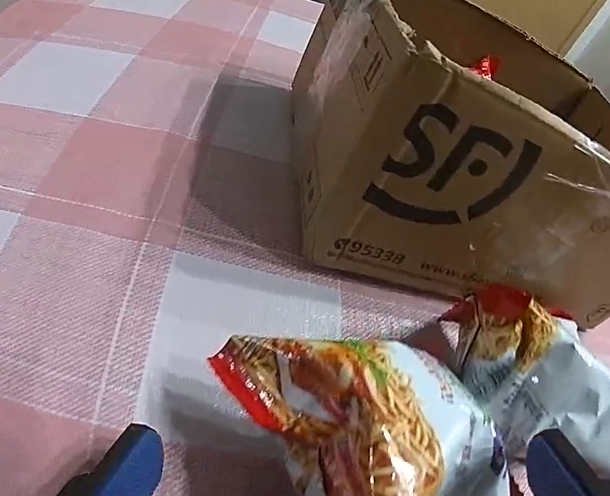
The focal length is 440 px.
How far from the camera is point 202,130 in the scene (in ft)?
0.810

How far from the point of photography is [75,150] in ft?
0.677

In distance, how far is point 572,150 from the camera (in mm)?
151

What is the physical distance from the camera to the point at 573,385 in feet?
0.399

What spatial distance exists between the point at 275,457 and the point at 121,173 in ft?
0.499

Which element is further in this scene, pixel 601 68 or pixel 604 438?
pixel 601 68

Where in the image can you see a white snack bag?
(557,398)

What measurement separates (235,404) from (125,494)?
0.227 ft

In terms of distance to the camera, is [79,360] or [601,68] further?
[601,68]

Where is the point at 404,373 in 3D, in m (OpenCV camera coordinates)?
(0.027, 0.034, 0.116)

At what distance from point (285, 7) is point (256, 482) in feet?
1.498

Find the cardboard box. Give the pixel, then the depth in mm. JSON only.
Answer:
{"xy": [471, 177], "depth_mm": 166}

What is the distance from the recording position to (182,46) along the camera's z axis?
0.307 metres

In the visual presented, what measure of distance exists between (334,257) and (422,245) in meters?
0.040

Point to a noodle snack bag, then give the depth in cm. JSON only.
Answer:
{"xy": [379, 462], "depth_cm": 9.5}

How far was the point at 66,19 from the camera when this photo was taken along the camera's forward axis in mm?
294

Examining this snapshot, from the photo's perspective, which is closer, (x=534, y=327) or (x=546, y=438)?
(x=546, y=438)

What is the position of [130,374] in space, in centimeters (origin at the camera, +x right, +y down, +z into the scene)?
(-6.4, 4.3, 14.6)

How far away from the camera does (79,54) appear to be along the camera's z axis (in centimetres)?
26.5

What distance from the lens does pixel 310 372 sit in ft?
0.374
